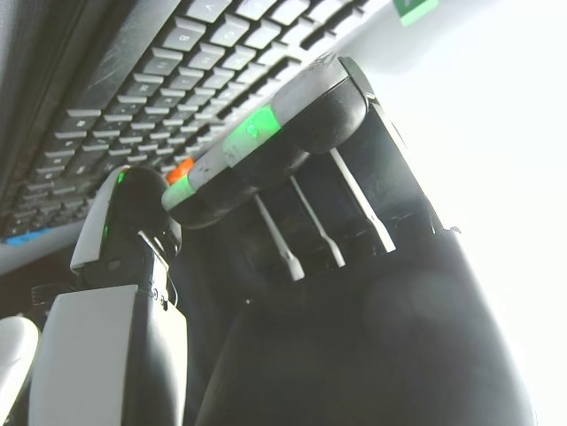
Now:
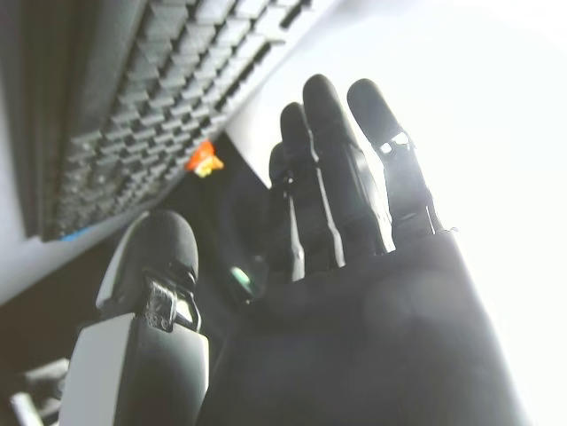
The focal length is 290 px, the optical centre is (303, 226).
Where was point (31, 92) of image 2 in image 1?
[43, 46]
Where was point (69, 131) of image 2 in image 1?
[70, 101]
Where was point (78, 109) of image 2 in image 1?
[90, 76]
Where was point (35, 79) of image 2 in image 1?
[55, 31]
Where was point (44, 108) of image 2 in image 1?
[53, 67]
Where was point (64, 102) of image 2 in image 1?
[76, 65]
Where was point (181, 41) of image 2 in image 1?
[215, 29]
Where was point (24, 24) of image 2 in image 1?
out of view
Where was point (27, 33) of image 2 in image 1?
out of view
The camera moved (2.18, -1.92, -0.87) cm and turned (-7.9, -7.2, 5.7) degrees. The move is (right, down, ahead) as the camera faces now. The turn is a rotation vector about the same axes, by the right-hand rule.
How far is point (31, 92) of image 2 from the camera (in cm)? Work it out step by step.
Match in image 1: (43, 46)
Lens distortion: too large to triangulate
Depth by eye ≈ 12.3 cm
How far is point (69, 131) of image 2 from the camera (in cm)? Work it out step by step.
Match in image 1: (70, 101)
Lens distortion: small
With the camera's turn undone = (70, 101) rotated by (7.9, 7.2, -5.7) degrees = (100, 87)
Disparity in y = 87 - 131 = -44 px
Pixels from centre = 87 - 226 = -139 px
Depth = (focal length × move down - pixels from centre × move ahead) / disparity = (290 × (-1.92) - (-139) × (-0.87)) / (-44) = (-556.8 - 120.93) / (-44) = -677.73 / (-44) = 15.4 cm
